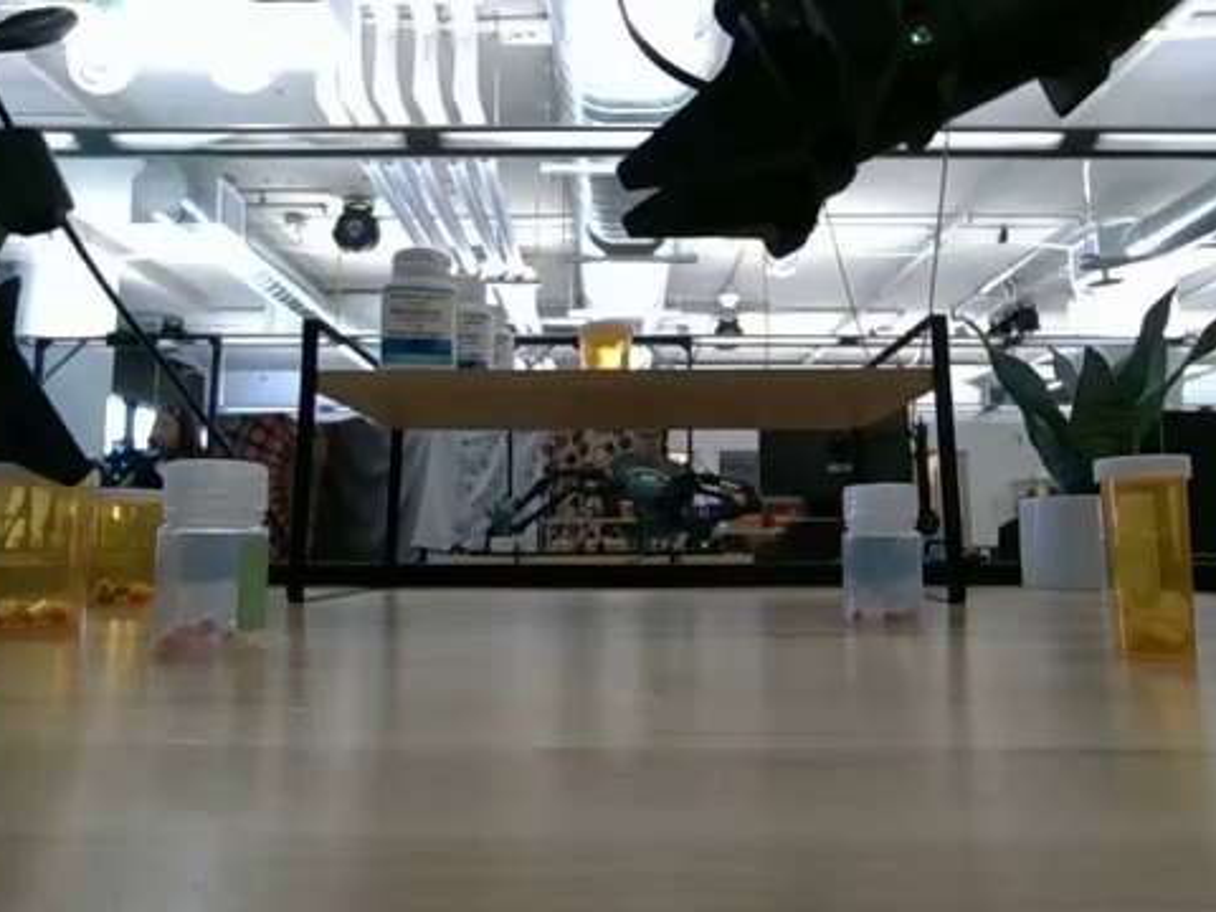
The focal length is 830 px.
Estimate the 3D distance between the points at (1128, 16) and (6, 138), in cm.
48.0
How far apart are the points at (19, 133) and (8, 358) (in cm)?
9.3
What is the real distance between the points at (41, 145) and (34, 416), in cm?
11.0
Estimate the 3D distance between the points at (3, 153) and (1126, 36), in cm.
48.9
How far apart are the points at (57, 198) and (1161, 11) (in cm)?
48.1
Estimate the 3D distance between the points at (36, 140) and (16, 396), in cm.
10.5
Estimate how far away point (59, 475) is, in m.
0.32
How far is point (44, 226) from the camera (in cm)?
36.3
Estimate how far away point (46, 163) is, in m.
0.33
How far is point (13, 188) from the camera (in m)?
0.32
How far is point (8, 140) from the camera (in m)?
0.32
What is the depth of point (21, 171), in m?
0.32
